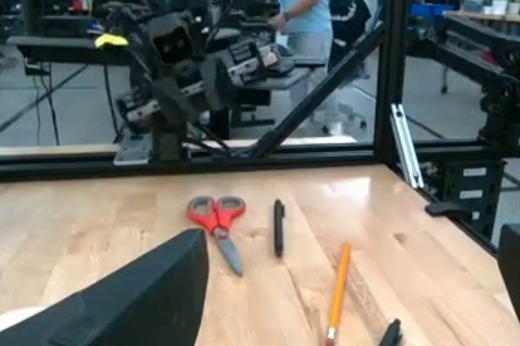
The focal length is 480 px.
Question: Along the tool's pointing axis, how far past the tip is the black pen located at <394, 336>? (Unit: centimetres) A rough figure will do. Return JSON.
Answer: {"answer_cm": 23}

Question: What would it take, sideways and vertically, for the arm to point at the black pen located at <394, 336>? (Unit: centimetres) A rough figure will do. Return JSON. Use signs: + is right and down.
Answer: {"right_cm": 6, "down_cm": 22}

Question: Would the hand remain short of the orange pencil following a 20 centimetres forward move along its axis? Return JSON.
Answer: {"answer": true}

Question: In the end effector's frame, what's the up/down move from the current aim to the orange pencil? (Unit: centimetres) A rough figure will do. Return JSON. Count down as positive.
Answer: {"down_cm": 22}

